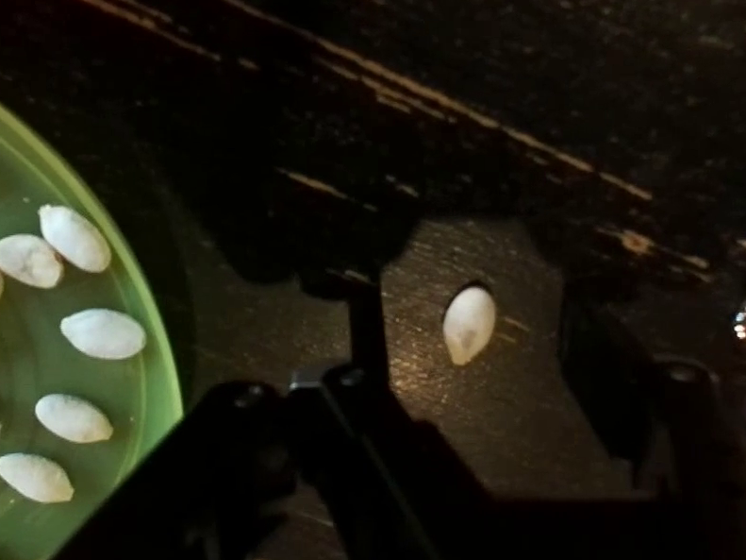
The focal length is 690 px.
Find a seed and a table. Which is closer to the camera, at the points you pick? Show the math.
Seed: at (471, 323), depth: about 17.2 cm
Table: at (453, 37), depth: about 15.0 cm
Compare the depths: 15.0 < 17.2
Closer to the camera: table
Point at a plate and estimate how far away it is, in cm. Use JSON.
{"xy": [17, 358], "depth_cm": 17.4}
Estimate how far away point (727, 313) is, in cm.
17.1
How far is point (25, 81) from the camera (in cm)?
15.6
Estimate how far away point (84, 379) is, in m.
0.176
